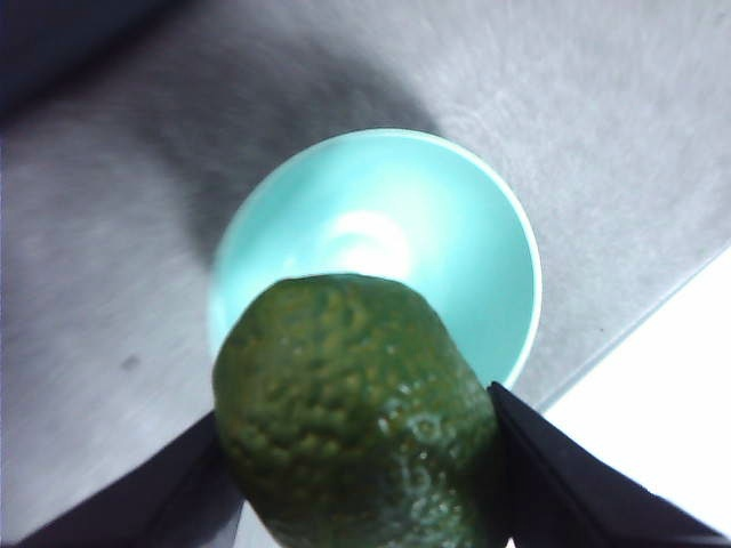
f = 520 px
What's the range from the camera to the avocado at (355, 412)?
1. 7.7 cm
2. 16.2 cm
1.
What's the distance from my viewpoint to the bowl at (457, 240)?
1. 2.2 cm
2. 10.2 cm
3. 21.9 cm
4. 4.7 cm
3.
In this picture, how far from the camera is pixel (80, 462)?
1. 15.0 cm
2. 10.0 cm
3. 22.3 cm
3.
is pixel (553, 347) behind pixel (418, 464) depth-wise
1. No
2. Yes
2.
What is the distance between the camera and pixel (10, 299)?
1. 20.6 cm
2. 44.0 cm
1.
